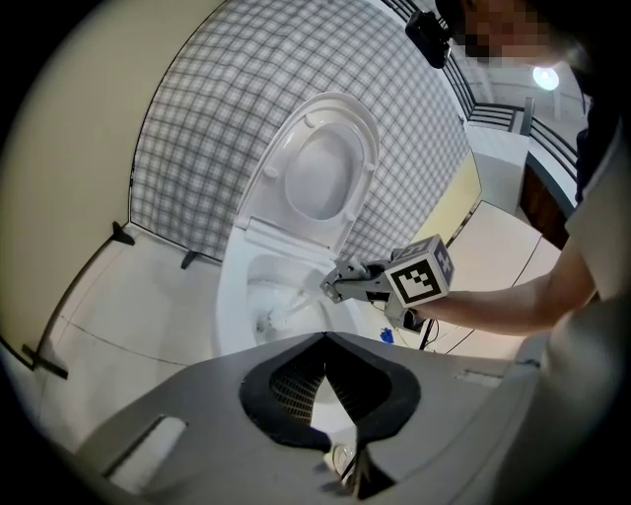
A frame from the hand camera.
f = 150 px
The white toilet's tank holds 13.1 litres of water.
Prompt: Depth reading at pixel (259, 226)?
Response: 416 mm

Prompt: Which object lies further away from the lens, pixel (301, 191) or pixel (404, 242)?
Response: Pixel (404, 242)

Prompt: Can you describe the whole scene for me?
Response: An open white toilet stands in front of a panel with a grey and white checked pattern, on a pale tiled floor. A person with a blurred face reaches in from the right, holding a gripper device with a marker cube on it near the bowl. The grey body and black fingers of the camera's own gripper fill the bottom of the view.

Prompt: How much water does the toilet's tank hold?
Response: The toilet's tank holds 13.1 litres of water.

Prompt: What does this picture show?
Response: A wide-angle view from a gripper looks down at an open white toilet while a person holds another gripper device with a black-and-white marker cube over it.

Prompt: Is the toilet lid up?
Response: Yes, it's up.

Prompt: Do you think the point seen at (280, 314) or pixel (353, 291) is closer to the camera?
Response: Pixel (353, 291)

